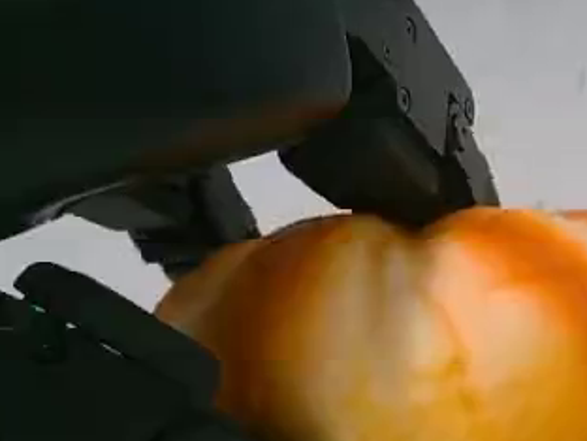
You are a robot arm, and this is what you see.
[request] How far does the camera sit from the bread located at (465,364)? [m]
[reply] The bread located at (465,364) sits about 0.114 meters away.
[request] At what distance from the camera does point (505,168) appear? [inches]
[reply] Depth: 10.1 inches.
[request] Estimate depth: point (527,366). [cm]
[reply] The camera is 11.4 centimeters from point (527,366).
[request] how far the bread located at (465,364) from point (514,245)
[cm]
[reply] My estimate is 2.3 centimeters.
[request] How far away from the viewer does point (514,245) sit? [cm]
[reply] That's 12.4 centimeters.
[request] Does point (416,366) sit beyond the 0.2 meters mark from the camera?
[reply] No
